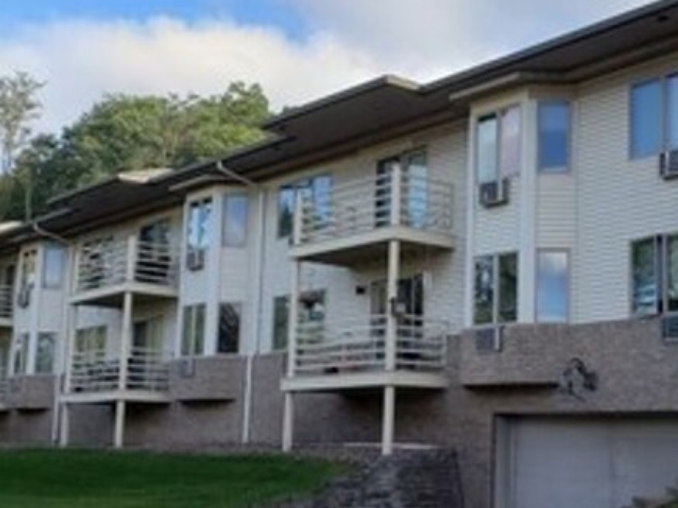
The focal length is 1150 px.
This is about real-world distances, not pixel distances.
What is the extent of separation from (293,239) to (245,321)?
4394mm

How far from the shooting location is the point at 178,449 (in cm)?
2887

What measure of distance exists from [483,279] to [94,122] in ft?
165

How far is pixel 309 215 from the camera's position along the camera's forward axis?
89.9 feet

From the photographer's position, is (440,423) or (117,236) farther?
(117,236)

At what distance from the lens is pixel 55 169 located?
6997cm

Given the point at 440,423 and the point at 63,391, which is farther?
the point at 63,391

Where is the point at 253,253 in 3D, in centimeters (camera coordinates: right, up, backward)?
(-214, 1, -2973)

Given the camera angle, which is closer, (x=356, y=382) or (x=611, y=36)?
(x=611, y=36)

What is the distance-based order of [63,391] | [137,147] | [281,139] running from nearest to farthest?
1. [281,139]
2. [63,391]
3. [137,147]

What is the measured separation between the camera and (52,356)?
39.3m

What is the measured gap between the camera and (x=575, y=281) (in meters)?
20.4

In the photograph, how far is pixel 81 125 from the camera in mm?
69517

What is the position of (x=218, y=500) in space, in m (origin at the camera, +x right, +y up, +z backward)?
(-2.12, -4.41, -20.90)

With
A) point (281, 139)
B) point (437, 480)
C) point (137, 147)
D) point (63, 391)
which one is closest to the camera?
point (437, 480)

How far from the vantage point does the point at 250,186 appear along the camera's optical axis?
3022 centimetres

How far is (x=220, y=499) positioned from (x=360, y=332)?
5764 mm

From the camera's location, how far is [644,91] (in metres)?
19.9

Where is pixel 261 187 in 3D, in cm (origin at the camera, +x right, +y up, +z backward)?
(-195, 168, -2988)

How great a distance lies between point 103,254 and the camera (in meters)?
36.4

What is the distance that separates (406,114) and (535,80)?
404 cm

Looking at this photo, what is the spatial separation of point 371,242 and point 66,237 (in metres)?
19.0

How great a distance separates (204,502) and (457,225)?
24.2ft
